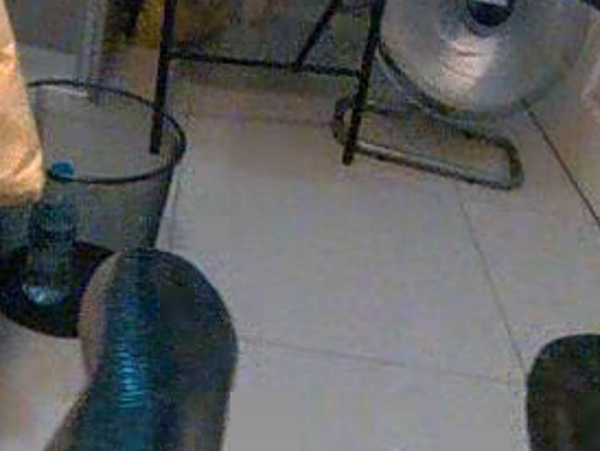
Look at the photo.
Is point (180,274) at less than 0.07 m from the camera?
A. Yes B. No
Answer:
B. No
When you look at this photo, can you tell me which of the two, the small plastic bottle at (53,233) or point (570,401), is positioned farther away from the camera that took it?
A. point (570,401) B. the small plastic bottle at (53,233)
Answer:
B. the small plastic bottle at (53,233)
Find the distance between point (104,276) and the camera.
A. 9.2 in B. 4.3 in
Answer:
B. 4.3 in
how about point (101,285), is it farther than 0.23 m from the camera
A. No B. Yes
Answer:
A. No
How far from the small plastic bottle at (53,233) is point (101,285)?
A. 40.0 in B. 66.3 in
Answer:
A. 40.0 in
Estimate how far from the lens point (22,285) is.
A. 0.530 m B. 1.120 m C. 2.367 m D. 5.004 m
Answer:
B. 1.120 m
